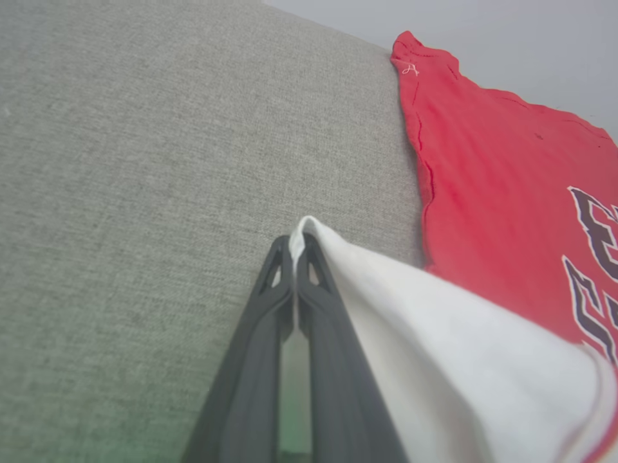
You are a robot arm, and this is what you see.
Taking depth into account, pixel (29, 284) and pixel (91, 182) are 4.3 centimeters apart.
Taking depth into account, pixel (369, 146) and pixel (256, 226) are 9.1 centimeters apart.
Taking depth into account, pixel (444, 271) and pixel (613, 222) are 18.2 centimeters apart.
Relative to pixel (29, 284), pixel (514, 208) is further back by 8.7 centimeters.
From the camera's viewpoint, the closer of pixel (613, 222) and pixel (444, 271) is pixel (444, 271).
